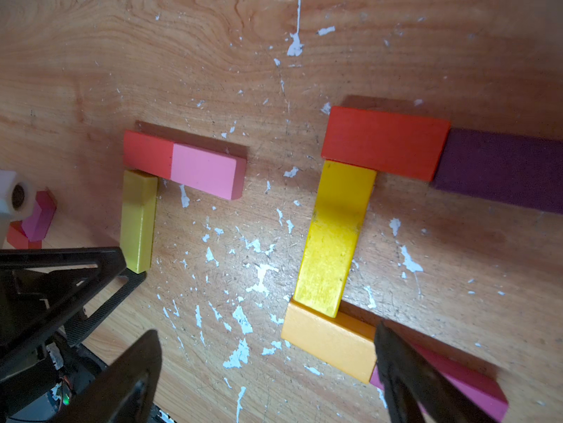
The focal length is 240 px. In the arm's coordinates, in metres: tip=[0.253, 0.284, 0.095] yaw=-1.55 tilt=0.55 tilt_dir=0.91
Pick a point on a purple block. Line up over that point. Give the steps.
Purple block: pixel (548, 175)
Where the gripper would land: (313, 278)
Error right in the image ≈ 0.102 m
Error up in the image ≈ 0.063 m
Image right, in the arm's axes = (cos(yaw), sin(yaw)) = (cos(-1.55), sin(-1.55)) = (0.021, -1.000)
Image up, in the arm's axes = (-sin(yaw), cos(yaw)) = (1.000, 0.021)
Move = error right × image right + error up × image up = 0.102 × (0.021, -1.000) + 0.063 × (1.000, 0.021) = (0.065, -0.101) m
New position = tip + move = (0.253, 0.284) + (0.065, -0.101) = (0.318, 0.183) m
Length of the move = √(0.065² + (-0.101)²) = 0.120 m
Lined up already (within 0.02 m)? 0.120 ≥ 0.02, so no
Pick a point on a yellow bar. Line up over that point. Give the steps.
Yellow bar: pixel (347, 182)
Where the gripper would land: (313, 278)
Error right in the image ≈ 0.018 m
Error up in the image ≈ 0.058 m
Image right, in the arm's axes = (cos(yaw), sin(yaw)) = (cos(-1.55), sin(-1.55)) = (0.021, -1.000)
Image up, in the arm's axes = (-sin(yaw), cos(yaw)) = (1.000, 0.021)
Move = error right × image right + error up × image up = 0.018 × (0.021, -1.000) + 0.058 × (1.000, 0.021) = (0.058, -0.017) m
New position = tip + move = (0.253, 0.284) + (0.058, -0.017) = (0.311, 0.267) m
Length of the move = √(0.058² + (-0.017)²) = 0.060 m
Lined up already (within 0.02 m)? 0.060 ≥ 0.02, so no
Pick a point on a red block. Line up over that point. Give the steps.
Red block: pixel (384, 141)
Where the gripper would land: (313, 278)
Error right in the image ≈ 0.037 m
Error up in the image ≈ 0.079 m
Image right, in the arm's axes = (cos(yaw), sin(yaw)) = (cos(-1.55), sin(-1.55)) = (0.021, -1.000)
Image up, in the arm's axes = (-sin(yaw), cos(yaw)) = (1.000, 0.021)
Move = error right × image right + error up × image up = 0.037 × (0.021, -1.000) + 0.079 × (1.000, 0.021) = (0.080, -0.035) m
New position = tip + move = (0.253, 0.284) + (0.080, -0.035) = (0.333, 0.249) m
Length of the move = √(0.080² + (-0.035)²) = 0.087 m
Lined up already (within 0.02 m)? 0.087 ≥ 0.02, so no
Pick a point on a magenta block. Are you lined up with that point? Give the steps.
Magenta block: pixel (37, 224)
Where the gripper would land: (313, 278)
Error right in the image ≈ -0.356 m
Error up in the image ≈ 0.002 m
Image right, in the arm's axes = (cos(yaw), sin(yaw)) = (cos(-1.55), sin(-1.55)) = (0.021, -1.000)
Image up, in the arm's axes = (-sin(yaw), cos(yaw)) = (1.000, 0.021)
Move = error right × image right + error up × image up = -0.356 × (0.021, -1.000) + 0.002 × (1.000, 0.021) = (-0.005, 0.356) m
New position = tip + move = (0.253, 0.284) + (-0.005, 0.356) = (0.248, 0.640) m
Length of the move = √((-0.005)² + 0.356²) = 0.356 m
Lined up (within 0.02 m)? 0.356 ≥ 0.02, so no
